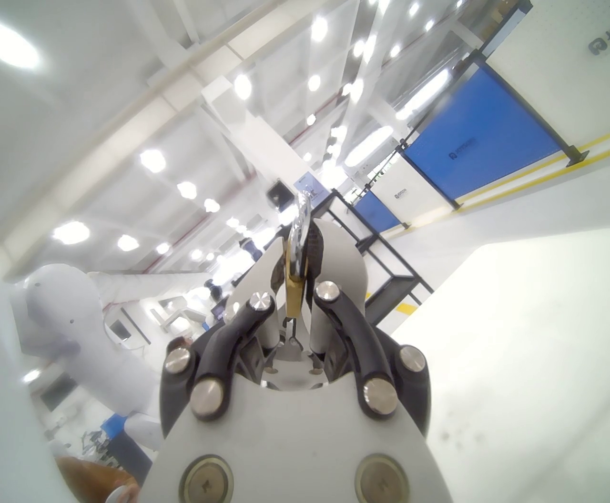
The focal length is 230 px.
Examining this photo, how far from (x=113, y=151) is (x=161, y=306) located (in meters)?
4.21

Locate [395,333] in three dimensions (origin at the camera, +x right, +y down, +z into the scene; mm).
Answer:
(262, 252, 617)

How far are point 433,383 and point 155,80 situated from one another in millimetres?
3195

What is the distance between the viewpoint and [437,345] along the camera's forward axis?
1.459ft

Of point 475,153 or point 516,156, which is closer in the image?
point 516,156

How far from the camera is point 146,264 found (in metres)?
4.78

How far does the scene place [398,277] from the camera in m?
1.51

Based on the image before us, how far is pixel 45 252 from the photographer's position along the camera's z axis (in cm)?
277.6

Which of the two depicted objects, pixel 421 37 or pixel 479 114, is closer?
pixel 479 114

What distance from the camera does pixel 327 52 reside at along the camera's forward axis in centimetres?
342.2

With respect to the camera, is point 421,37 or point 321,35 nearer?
point 321,35

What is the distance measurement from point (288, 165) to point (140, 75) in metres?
1.77

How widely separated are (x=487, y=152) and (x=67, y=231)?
4858mm

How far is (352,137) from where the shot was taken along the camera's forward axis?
5566 mm

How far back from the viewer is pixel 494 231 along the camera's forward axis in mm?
1825

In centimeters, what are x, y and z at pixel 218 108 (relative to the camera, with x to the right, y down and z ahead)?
(-85.4, -139.4, 238.0)

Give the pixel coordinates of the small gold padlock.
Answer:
[294, 286]

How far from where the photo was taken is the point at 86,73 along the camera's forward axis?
1.90 meters
